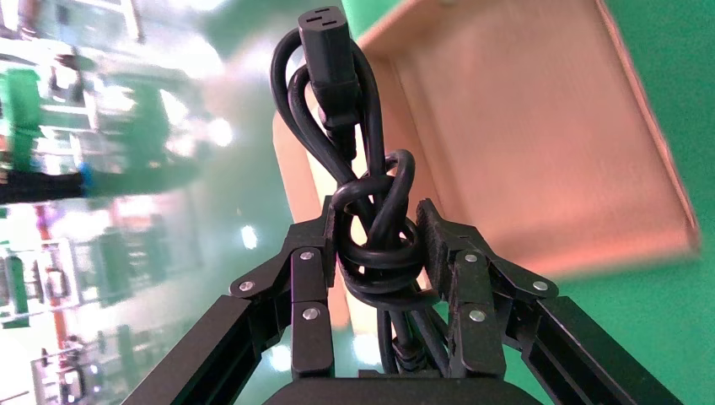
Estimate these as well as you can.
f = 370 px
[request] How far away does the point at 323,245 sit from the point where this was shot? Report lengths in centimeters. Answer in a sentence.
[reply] Along the camera's viewing axis, the point at 323,245 is 13.1 centimeters out.
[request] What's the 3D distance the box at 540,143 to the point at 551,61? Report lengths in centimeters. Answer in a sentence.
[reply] The estimated distance from the point at 551,61 to the box at 540,143 is 6.4 centimeters.
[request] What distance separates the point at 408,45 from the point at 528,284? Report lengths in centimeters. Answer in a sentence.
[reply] The point at 408,45 and the point at 528,284 sit about 30.0 centimeters from each other.
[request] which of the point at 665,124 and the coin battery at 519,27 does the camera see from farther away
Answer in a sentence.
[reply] The camera can't see the coin battery from here.
